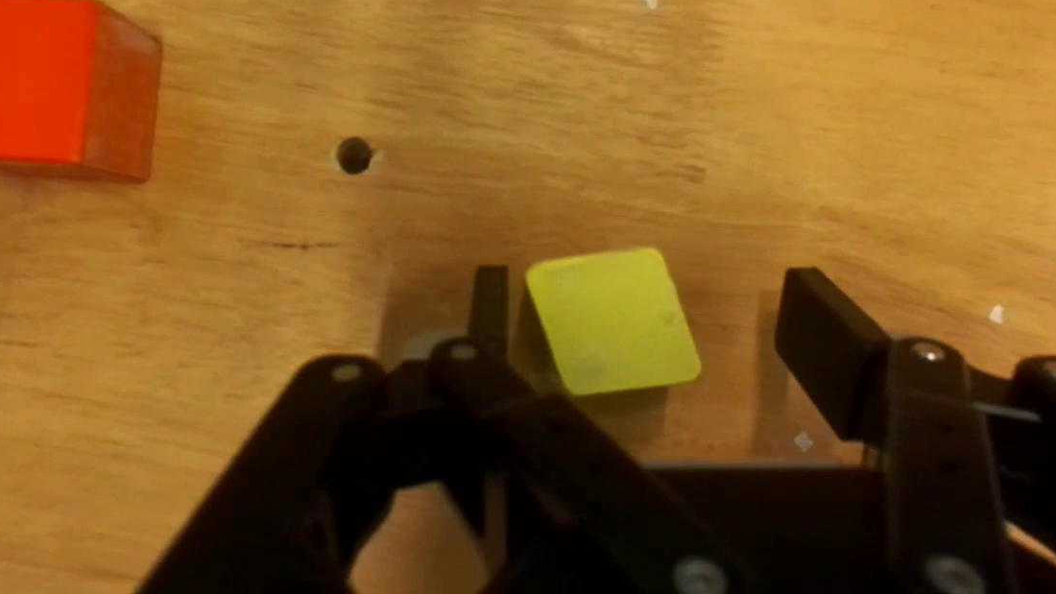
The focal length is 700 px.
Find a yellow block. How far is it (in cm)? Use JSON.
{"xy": [614, 321], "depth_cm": 18.3}
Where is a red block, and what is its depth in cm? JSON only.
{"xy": [12, 82], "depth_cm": 17.2}
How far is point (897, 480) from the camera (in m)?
0.082
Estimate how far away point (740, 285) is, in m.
0.203
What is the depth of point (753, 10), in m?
0.209
